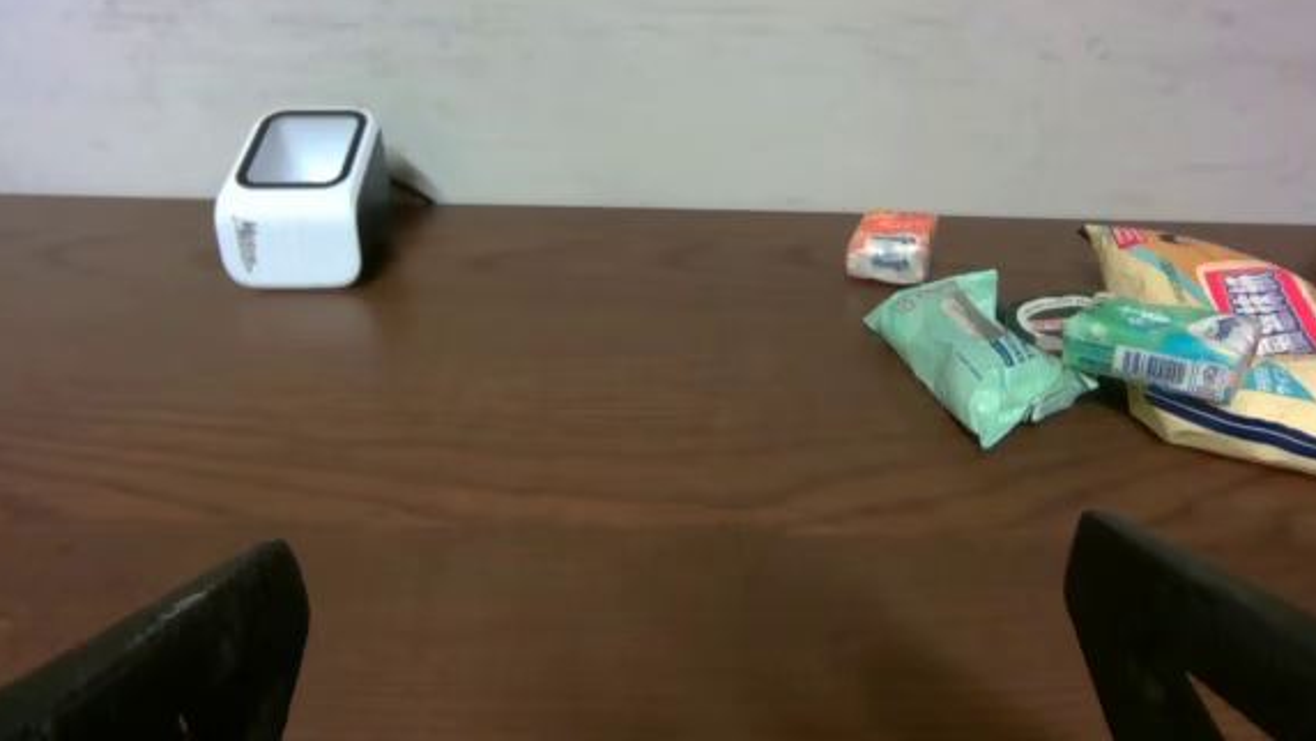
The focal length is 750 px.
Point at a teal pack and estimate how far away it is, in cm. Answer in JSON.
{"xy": [1137, 346], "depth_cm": 34.8}
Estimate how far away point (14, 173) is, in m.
0.61
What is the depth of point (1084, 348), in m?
0.36
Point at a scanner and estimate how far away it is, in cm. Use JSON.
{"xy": [300, 199], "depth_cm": 46.2}
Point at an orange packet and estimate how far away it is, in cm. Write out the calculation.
Location: (893, 247)
Endpoints: (852, 239), (931, 252)
Size in the image = sqrt((931 - 852)^2 + (252 - 239)^2) = 80 px
Real size ≈ 5.3 cm
Distance from the camera = focal length * real size / size in the image = 750 * 5.3 / 80 = 49.7 cm
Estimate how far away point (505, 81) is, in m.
0.56
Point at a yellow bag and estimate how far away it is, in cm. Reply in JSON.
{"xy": [1261, 362], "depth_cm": 36.5}
